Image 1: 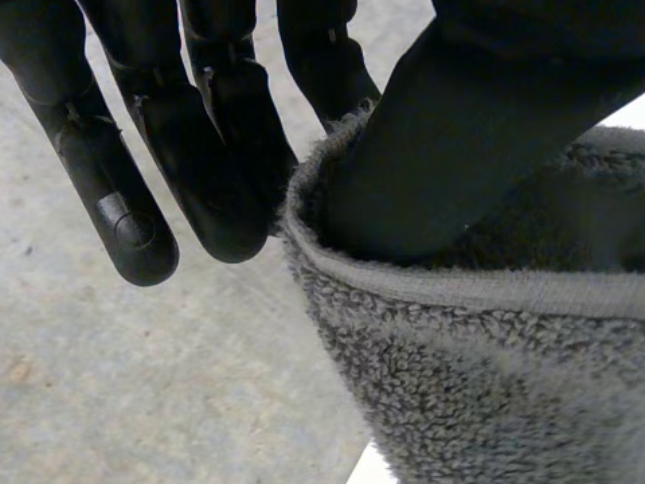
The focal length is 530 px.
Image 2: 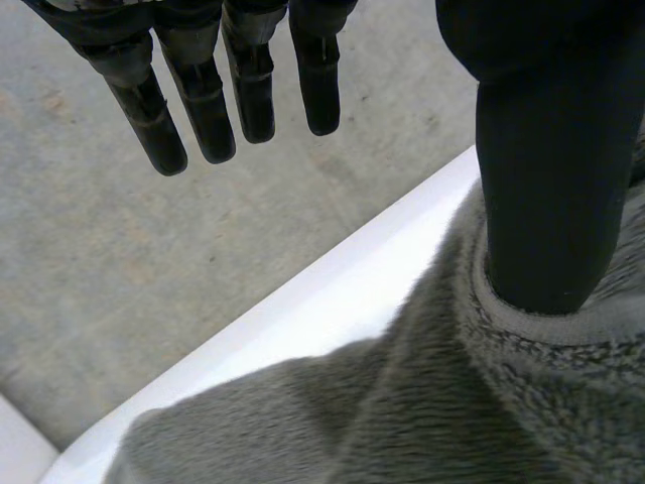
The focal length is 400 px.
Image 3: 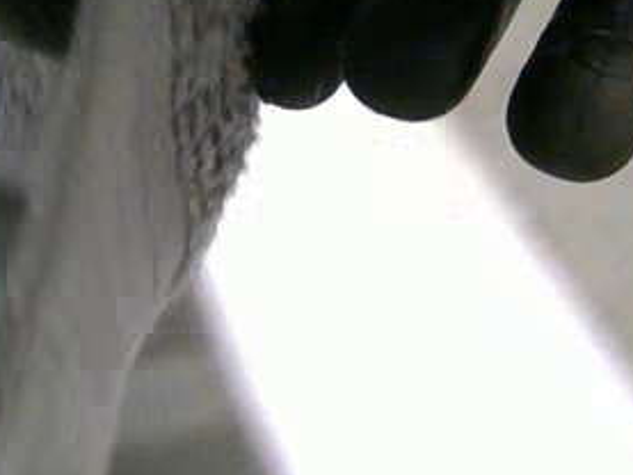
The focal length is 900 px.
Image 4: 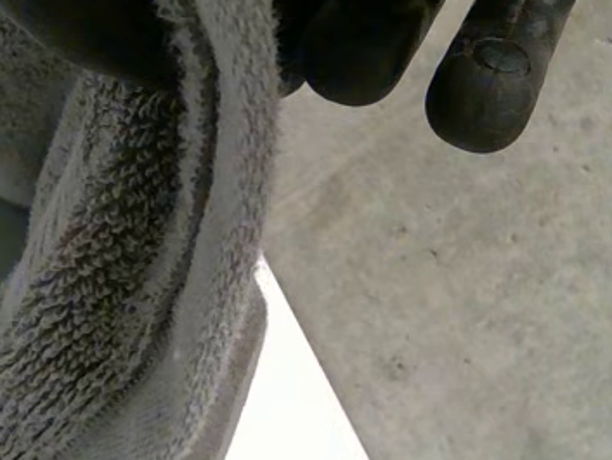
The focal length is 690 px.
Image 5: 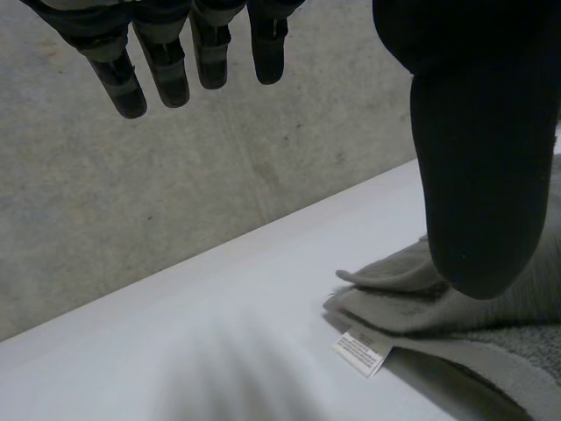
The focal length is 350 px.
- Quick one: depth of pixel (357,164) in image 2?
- The camera is separated from pixel (357,164) in image 2 by 643 mm.
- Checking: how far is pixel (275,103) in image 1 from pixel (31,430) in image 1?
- The Euclidean distance from pixel (275,103) in image 1 to pixel (31,430) in image 1 measures 525 mm.
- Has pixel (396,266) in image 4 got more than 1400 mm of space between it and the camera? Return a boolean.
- false
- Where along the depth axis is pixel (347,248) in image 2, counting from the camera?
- The range from the camera to pixel (347,248) in image 2 is 615 mm.
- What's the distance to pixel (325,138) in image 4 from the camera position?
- Pixel (325,138) in image 4 appears at a camera distance of 744 mm.
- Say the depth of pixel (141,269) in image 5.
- The scene depth at pixel (141,269) in image 5 is 594 mm.
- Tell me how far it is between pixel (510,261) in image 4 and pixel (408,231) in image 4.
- Between pixel (510,261) in image 4 and pixel (408,231) in image 4, the distance is 102 mm.
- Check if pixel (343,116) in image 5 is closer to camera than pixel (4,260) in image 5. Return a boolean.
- false
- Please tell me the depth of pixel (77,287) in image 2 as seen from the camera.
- The camera sees pixel (77,287) in image 2 at a depth of 585 mm.
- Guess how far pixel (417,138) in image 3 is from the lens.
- Relative to the camera, pixel (417,138) in image 3 sits at a depth of 706 mm.
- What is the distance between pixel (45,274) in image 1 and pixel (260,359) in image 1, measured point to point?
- Measured in 3D, the distance from pixel (45,274) in image 1 to pixel (260,359) in image 1 is 281 mm.
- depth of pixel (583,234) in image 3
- Relative to the camera, pixel (583,234) in image 3 sits at a depth of 727 mm.
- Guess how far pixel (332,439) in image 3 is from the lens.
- Pixel (332,439) in image 3 appears at a camera distance of 508 mm.
